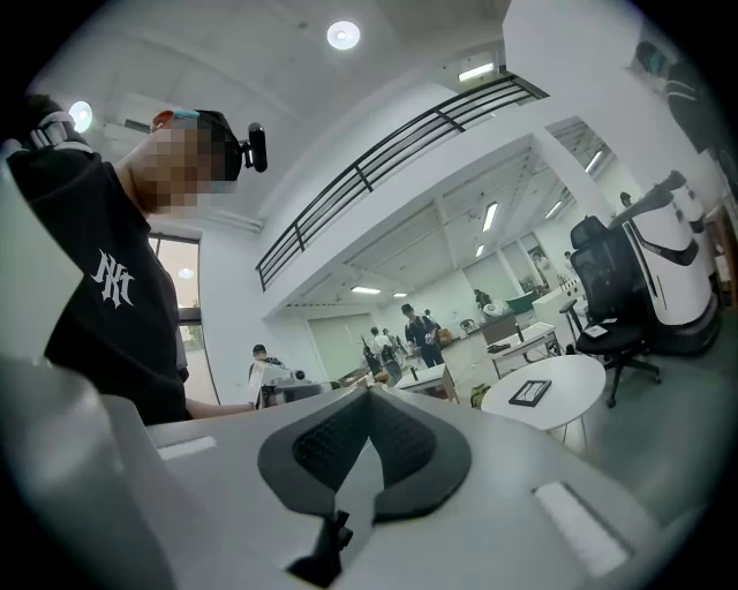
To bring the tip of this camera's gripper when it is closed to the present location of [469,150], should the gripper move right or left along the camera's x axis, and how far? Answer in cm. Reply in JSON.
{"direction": "right", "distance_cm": 121.0}

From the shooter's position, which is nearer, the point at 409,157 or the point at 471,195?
the point at 409,157

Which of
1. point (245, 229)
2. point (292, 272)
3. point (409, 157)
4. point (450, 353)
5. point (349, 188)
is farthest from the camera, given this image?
point (450, 353)

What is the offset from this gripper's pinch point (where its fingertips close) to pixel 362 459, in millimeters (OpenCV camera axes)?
(-32, 1596, 1299)

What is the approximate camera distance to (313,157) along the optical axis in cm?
302.3

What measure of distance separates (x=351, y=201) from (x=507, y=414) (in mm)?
2880

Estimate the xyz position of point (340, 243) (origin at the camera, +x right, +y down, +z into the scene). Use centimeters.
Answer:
(-35.9, -76.9, 234.1)

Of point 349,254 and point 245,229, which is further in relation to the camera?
point 245,229

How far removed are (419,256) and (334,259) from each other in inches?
102.25

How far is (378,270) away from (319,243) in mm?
1895

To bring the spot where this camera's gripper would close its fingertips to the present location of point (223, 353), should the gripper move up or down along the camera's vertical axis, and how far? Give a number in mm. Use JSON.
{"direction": "down", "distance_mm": 933}

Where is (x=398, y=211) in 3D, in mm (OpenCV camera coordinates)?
(389, -1065, 1964)

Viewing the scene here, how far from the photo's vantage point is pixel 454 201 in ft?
8.352

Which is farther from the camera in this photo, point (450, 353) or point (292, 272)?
point (450, 353)

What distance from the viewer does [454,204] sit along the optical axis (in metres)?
2.652

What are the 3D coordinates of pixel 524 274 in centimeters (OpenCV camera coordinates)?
(582.6, -88.8, 509.3)

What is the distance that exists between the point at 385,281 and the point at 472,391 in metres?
3.641

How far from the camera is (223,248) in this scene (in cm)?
324.7

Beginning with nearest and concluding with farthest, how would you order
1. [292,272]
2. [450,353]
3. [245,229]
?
1. [292,272]
2. [245,229]
3. [450,353]

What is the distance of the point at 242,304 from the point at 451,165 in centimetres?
428.4

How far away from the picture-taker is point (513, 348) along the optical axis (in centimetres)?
135.1

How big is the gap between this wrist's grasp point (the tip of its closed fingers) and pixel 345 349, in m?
5.394

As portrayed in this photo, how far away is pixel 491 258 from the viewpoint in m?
5.646

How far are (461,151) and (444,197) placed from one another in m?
0.893

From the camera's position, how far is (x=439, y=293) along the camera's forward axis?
640.0 centimetres

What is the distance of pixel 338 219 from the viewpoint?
8.113 ft

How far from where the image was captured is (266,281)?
3.618 metres
